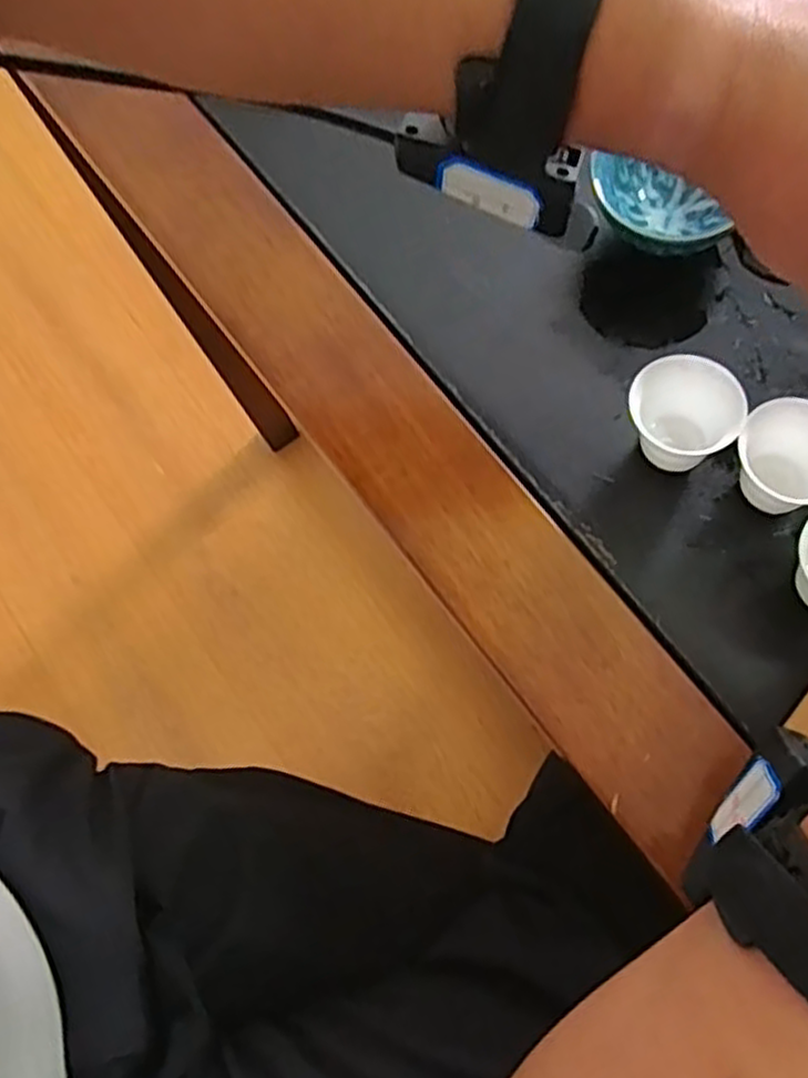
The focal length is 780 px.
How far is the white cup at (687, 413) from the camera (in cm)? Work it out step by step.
Opposite edges: (627, 412), (748, 412)
Physical span ≈ 5.7 cm
Span in the image = 748 - 627 = 121 px
Distance from the camera = focal length × physical span / span in the image = 780 × 5.7 / 121 = 36.7 cm
